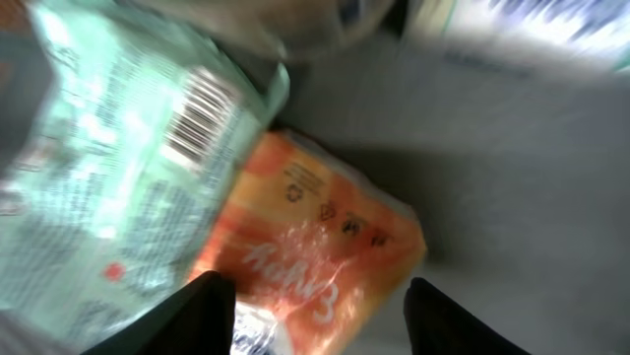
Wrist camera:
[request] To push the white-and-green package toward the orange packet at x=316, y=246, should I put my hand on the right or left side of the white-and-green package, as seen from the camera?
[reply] left
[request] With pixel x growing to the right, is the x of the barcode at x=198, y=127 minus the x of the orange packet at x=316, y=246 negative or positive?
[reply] negative
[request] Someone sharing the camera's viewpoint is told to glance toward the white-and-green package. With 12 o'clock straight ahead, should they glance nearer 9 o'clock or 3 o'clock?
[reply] 9 o'clock
